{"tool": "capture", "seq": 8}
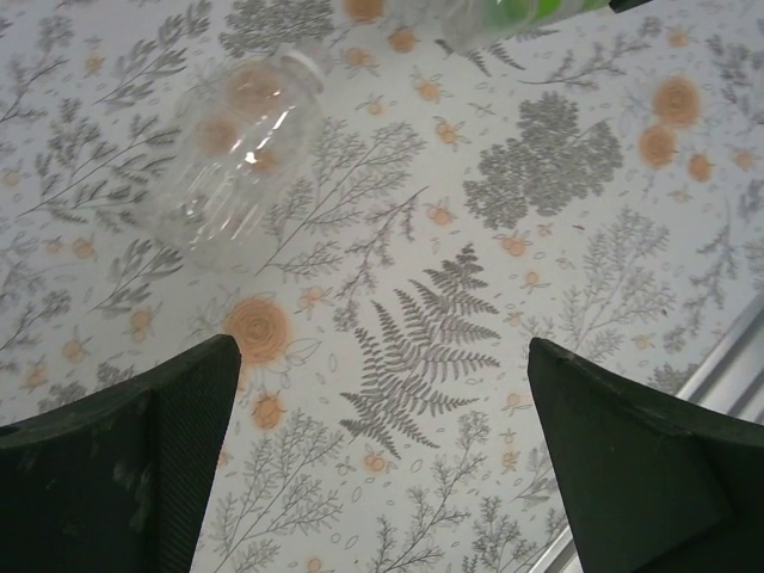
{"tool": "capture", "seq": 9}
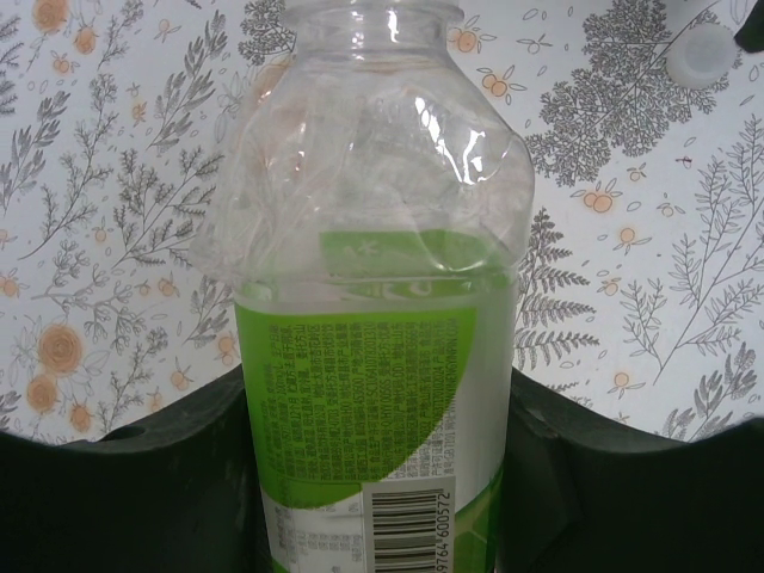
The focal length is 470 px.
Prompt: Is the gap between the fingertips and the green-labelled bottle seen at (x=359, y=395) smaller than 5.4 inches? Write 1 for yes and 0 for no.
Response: 1

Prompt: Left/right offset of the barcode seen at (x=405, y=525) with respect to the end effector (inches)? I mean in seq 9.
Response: right by 0.2 inches

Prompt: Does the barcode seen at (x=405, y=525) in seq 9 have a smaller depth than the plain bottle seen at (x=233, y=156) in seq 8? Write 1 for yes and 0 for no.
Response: 1

